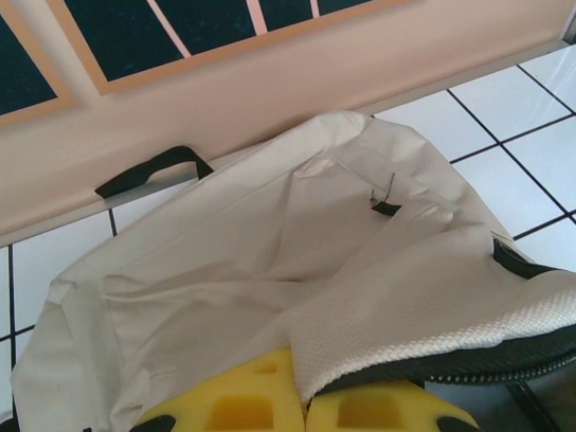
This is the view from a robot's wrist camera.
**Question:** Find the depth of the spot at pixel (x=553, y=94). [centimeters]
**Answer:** 46.8 centimeters

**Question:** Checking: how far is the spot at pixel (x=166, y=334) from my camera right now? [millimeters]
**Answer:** 340 millimeters

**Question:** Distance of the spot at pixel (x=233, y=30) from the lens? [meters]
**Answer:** 0.374 meters

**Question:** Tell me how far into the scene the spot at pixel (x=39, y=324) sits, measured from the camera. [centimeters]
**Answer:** 35.6 centimeters

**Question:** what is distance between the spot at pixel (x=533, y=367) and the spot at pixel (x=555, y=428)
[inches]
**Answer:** 10.3 inches

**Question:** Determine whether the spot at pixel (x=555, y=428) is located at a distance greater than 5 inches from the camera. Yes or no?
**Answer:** yes

